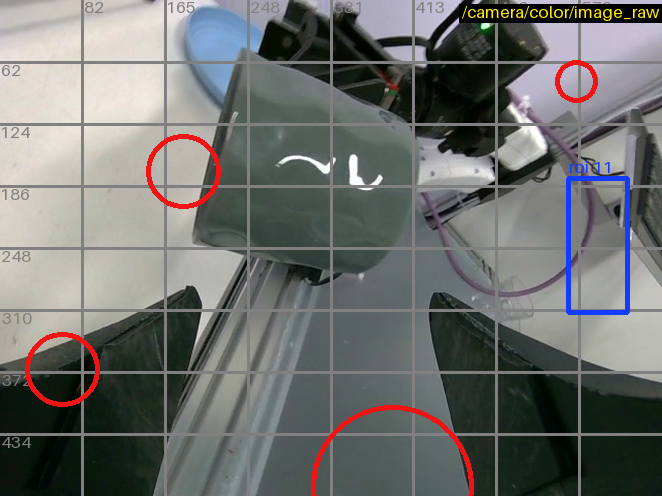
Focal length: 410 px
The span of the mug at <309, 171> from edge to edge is 0.085 metres.
